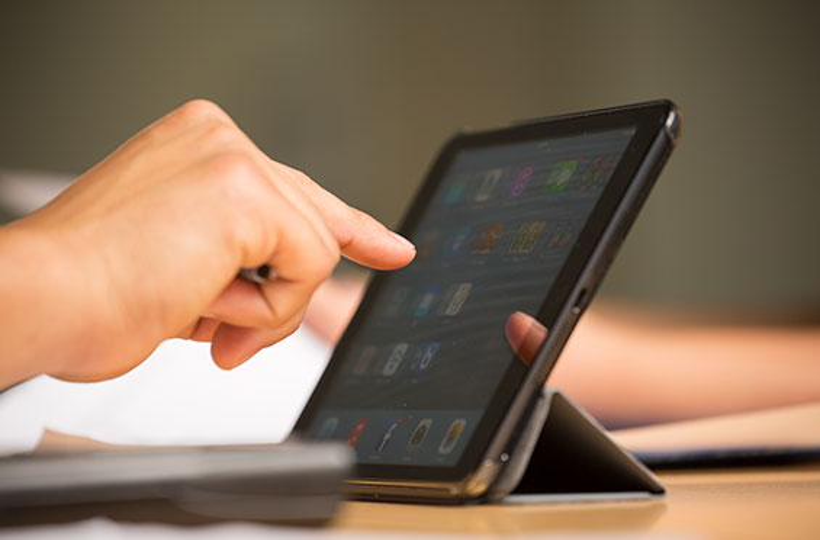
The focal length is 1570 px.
larger camera distance the folded tablet stand at pixel (569, 459) or the point at (441, 174) = point at (441, 174)
farther one between the point at (423, 292) and the point at (180, 180) = point at (423, 292)
distance from camera to the point at (527, 385) (mm) = 586
the tablet at pixel (475, 293) observed depth (mm) = 641
est. distance the tablet at pixel (475, 293) to the folded tablet stand at pixel (569, 459) (mm) = 80
